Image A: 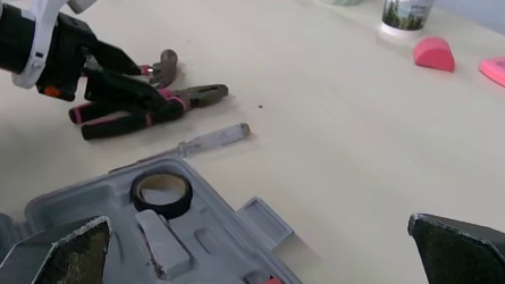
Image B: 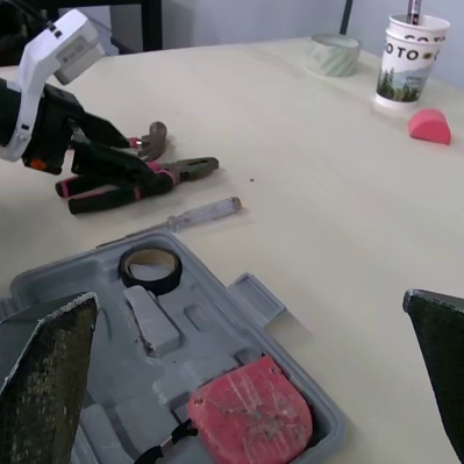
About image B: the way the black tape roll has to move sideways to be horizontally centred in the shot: right.
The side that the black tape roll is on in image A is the left.
